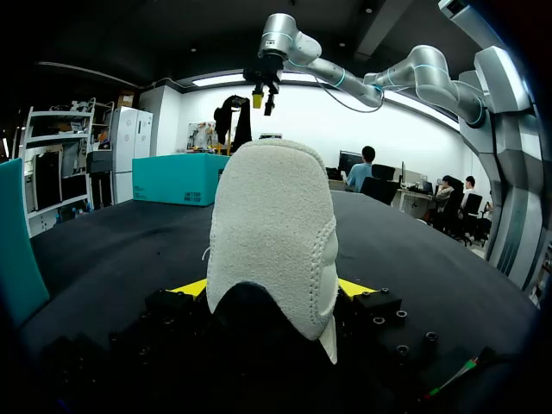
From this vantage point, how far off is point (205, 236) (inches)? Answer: Point (205, 236) sits about 10.8 inches away.
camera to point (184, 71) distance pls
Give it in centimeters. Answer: Roughly 249.3 centimeters from the viewpoint.
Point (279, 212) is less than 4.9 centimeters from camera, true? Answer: No
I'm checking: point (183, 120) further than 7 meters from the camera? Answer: No
